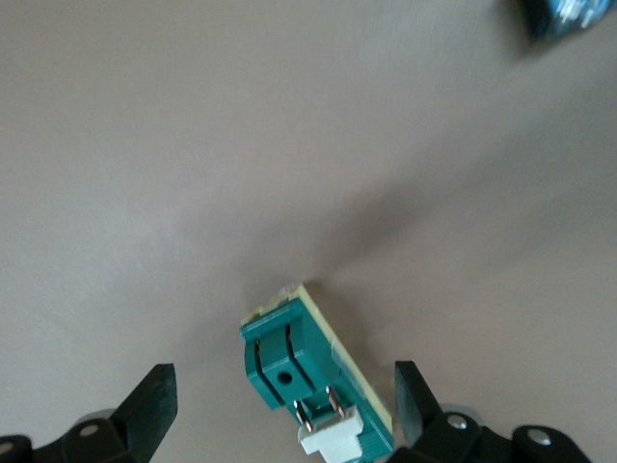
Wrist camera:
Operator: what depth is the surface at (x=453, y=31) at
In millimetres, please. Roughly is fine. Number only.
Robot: 188
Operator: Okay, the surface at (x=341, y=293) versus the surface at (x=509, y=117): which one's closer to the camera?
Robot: surface at (x=509, y=117)
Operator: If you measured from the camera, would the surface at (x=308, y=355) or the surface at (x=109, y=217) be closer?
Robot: surface at (x=308, y=355)
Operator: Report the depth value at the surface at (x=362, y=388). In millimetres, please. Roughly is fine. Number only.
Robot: 240
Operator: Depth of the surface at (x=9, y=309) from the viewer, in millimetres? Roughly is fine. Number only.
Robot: 274
